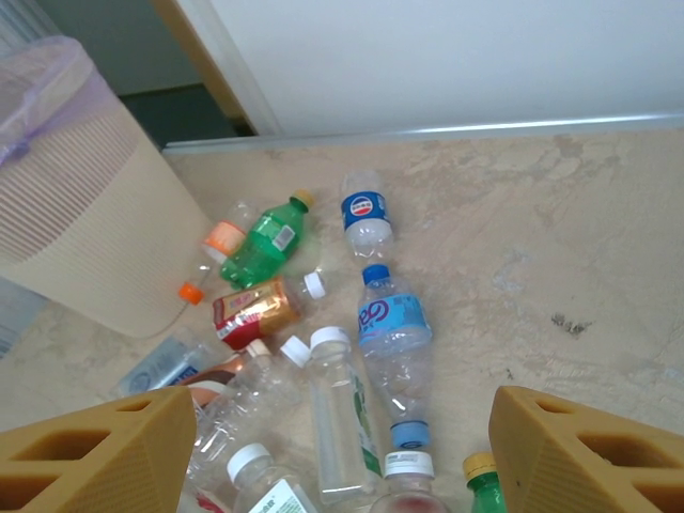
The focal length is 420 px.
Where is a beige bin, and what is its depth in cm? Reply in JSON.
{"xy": [103, 229], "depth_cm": 45.7}
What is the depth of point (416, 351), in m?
0.396
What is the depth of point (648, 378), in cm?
34.6
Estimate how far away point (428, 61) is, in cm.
62.4
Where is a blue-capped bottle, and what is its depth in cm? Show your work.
Position in the image: (364, 211)
Edges: (343, 222), (386, 213)
Size in the image = √((386 − 343)² + (222 − 213)²) = 44 px
Physical size ≈ 5.2 cm
Depth = focal length × physical size ÷ size in the image = 420 × 5.2 ÷ 44 = 49.6 cm
